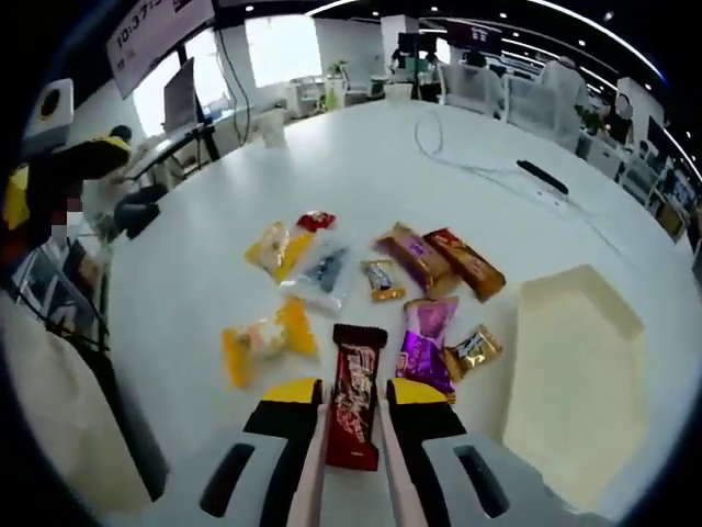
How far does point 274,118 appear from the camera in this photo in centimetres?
43.9

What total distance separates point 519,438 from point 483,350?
0.073 meters

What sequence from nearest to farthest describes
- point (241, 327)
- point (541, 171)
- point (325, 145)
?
point (241, 327) < point (541, 171) < point (325, 145)

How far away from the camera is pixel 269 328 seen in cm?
15.6

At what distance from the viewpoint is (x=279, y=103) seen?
3579 millimetres

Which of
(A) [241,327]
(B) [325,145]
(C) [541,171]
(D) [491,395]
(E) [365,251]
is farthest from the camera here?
(B) [325,145]

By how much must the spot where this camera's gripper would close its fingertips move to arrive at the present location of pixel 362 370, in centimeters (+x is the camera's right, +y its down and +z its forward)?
(-0.7, 0.5, 0.6)

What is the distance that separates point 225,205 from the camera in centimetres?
31.2

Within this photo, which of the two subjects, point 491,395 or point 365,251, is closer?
point 491,395

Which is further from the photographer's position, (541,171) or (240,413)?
(541,171)

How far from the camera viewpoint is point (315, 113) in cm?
361.7

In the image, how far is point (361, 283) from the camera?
193 millimetres

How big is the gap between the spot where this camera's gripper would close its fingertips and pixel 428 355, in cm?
3.5

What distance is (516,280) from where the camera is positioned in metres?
0.180

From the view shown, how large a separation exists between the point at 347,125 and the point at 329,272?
0.498 metres

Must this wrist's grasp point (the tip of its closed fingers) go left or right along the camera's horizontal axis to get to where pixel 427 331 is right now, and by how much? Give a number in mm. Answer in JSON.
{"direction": "right", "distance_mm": 36}

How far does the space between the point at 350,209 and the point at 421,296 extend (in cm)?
13.9

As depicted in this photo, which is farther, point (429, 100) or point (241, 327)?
point (429, 100)

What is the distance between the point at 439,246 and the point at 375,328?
103 mm

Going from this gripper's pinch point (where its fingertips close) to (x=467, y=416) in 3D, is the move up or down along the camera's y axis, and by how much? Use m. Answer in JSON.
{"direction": "down", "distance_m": 0.039}

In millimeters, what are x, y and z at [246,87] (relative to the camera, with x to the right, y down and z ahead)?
(-2036, -3465, 2947)

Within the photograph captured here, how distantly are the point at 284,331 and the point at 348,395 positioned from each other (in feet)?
0.210

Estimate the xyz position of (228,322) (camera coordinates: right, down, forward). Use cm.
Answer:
(-11.1, 4.4, 18.0)

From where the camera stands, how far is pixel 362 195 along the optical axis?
0.281 meters

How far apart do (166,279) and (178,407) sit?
170 mm

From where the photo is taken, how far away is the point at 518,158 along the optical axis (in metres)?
0.363

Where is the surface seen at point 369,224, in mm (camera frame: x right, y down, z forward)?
(15, -51, 244)
